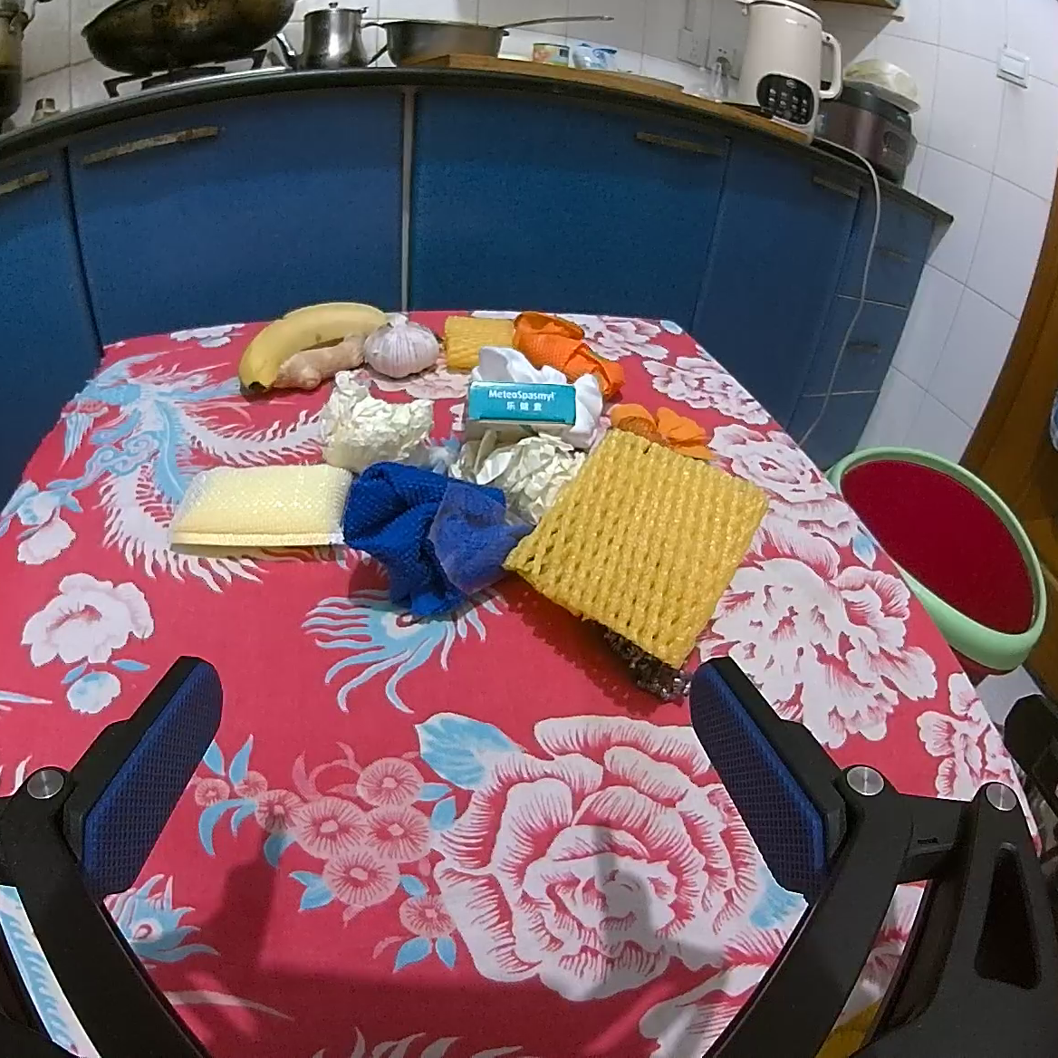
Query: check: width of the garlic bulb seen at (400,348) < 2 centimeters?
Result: No.
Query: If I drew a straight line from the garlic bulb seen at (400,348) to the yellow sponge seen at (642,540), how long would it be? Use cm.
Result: 24.7 centimeters.
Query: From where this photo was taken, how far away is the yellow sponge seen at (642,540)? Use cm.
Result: 20.4 centimeters.
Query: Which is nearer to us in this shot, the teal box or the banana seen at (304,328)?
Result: The teal box.
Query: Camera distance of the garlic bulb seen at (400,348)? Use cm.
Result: 38.7 centimeters.
